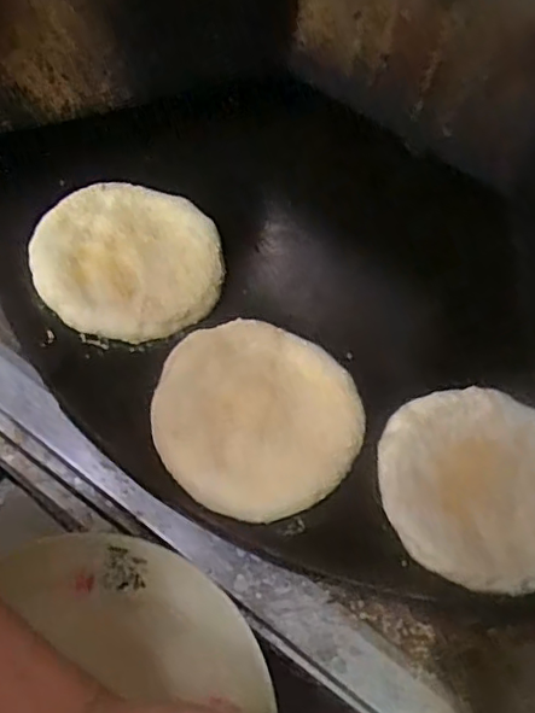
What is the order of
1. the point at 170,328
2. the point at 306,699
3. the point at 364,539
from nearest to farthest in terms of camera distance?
the point at 364,539
the point at 170,328
the point at 306,699

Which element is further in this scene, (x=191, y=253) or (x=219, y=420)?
(x=191, y=253)

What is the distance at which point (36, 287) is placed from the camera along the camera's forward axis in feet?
1.775

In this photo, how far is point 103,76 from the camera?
544 millimetres

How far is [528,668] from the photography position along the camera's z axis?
513 millimetres

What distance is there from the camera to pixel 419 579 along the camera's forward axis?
0.487 m

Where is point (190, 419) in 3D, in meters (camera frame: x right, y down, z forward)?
(-0.054, 0.044, 0.502)

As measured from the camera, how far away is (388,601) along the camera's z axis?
525 mm

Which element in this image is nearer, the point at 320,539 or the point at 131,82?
the point at 320,539

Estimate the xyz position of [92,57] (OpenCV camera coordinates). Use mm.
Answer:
(-130, -223, 523)

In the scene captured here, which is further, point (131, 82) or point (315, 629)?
point (131, 82)

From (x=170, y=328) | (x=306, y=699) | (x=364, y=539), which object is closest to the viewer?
(x=364, y=539)

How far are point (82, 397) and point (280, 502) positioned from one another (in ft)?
0.544

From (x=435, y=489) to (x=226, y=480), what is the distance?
0.468 feet

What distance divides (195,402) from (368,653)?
0.682 ft

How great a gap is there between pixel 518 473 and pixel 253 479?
0.184 meters

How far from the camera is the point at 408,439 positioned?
1.690 ft

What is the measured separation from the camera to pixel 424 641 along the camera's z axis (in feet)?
1.697

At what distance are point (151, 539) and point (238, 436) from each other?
0.116 metres

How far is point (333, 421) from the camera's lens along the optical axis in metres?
0.500

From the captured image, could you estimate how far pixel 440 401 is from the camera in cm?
53.1

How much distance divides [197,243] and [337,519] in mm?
237

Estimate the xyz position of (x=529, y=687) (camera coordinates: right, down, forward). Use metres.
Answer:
(0.176, 0.223, 0.511)
